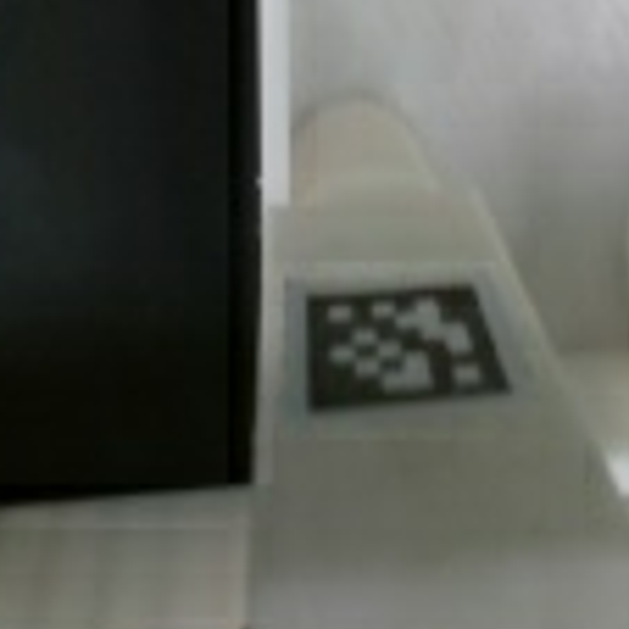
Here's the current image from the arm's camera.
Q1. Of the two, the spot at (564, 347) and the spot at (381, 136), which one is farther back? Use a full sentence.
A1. Of the spot at (564, 347) and the spot at (381, 136), the more remote from the camera is the spot at (564, 347).

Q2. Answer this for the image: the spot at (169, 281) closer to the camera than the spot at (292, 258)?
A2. no

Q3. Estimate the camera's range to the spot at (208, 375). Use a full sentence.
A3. Looking through the camera, the spot at (208, 375) is about 0.165 meters away.

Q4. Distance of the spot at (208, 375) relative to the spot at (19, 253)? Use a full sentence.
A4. Between the spot at (19, 253) and the spot at (208, 375), the distance is 0.035 meters.

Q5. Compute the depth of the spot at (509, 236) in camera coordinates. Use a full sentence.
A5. In this image, the depth of the spot at (509, 236) is roughly 0.161 meters.

